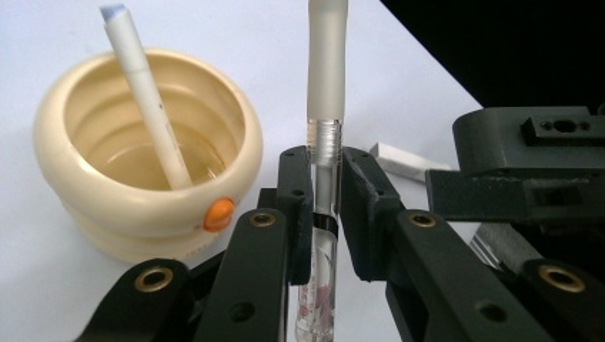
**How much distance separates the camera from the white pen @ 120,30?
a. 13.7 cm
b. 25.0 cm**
a

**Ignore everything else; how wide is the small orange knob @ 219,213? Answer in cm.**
1.2 cm.

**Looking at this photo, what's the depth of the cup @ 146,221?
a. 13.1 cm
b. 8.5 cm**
a

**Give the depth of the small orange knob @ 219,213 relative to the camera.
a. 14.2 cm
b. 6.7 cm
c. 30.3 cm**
a

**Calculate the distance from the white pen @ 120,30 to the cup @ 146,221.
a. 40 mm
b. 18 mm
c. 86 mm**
c

